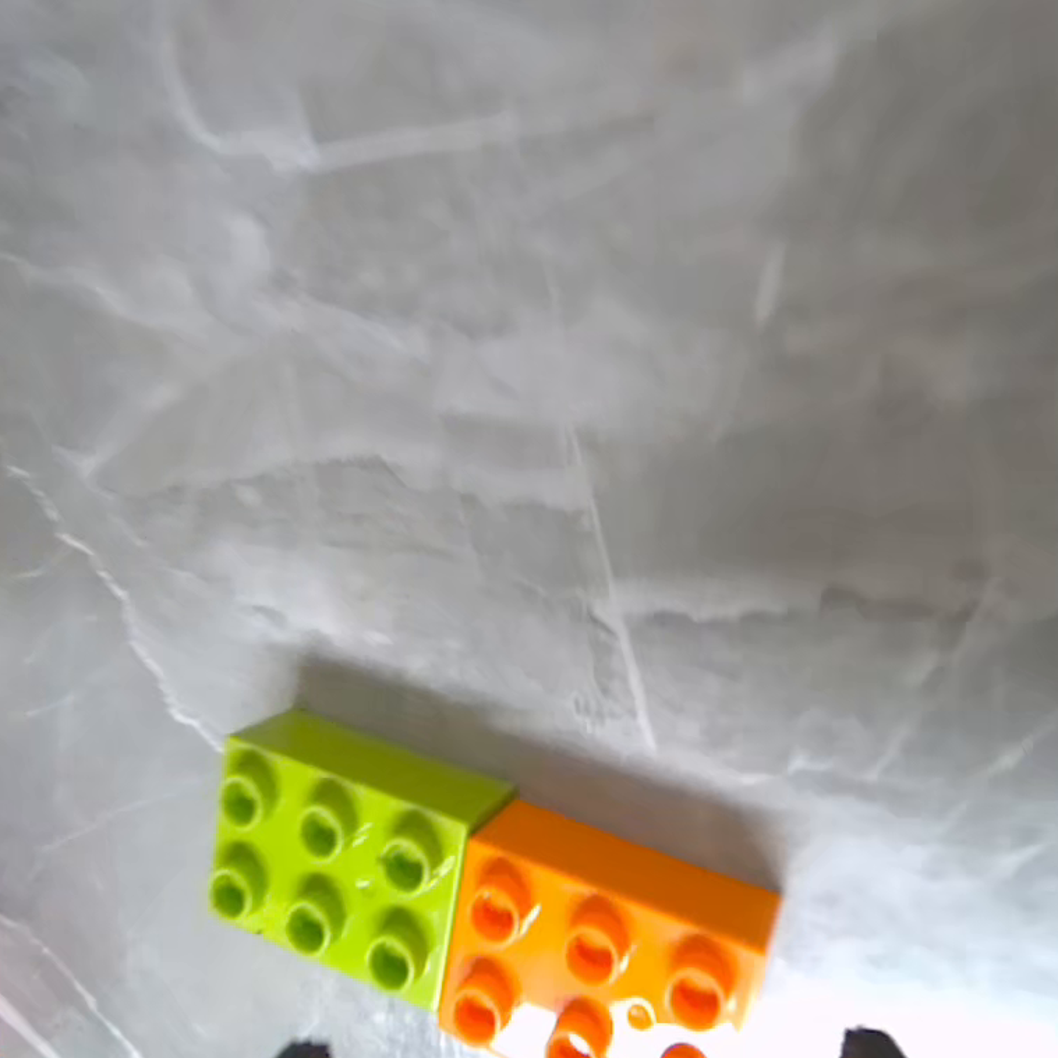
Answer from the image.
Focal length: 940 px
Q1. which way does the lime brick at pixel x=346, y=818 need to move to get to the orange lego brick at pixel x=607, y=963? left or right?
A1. Right.

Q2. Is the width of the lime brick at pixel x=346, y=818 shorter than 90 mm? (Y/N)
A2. Y.

